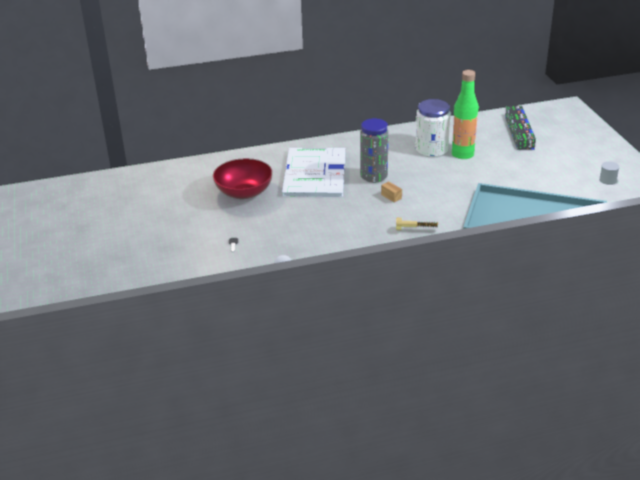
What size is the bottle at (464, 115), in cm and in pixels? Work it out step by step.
True size ~ 23.6 cm
Edge pixels: (462, 158), (468, 70)
Size in pixels = sqrt((468 - 462)**2 + (158 - 70)**2) = 88 px
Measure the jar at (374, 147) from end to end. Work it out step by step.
True size ~ 15.8 cm
Edge pixels: (374, 119), (374, 182)
Size in pixels = 182 - 119 = 63 px
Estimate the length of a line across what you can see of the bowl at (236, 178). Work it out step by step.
True size ~ 14.4 cm
Edge pixels: (213, 178), (271, 178)
Size in pixels = 271 - 213 = 58 px
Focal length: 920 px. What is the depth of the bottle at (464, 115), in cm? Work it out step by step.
Depth = focal length * true size / size in pixels = 920 * 23.6 / 88 = 246.7 cm
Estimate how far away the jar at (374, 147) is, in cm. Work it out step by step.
Depth = focal length * true size / size in pixels = 920 * 15.8 / 63 = 230.7 cm
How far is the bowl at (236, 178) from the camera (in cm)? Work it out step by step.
Depth = focal length * true size / size in pixels = 920 * 14.4 / 58 = 228.4 cm
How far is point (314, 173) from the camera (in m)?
2.340
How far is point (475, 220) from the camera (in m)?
2.169
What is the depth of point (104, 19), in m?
5.514
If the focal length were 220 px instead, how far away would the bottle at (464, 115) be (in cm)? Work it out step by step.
Depth = focal length * true size / size in pixels = 220 * 23.6 / 88 = 59.0 cm
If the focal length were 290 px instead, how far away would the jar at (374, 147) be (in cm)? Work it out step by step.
Depth = focal length * true size / size in pixels = 290 * 15.8 / 63 = 72.7 cm
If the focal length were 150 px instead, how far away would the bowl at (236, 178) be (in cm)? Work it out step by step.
Depth = focal length * true size / size in pixels = 150 * 14.4 / 58 = 37.2 cm
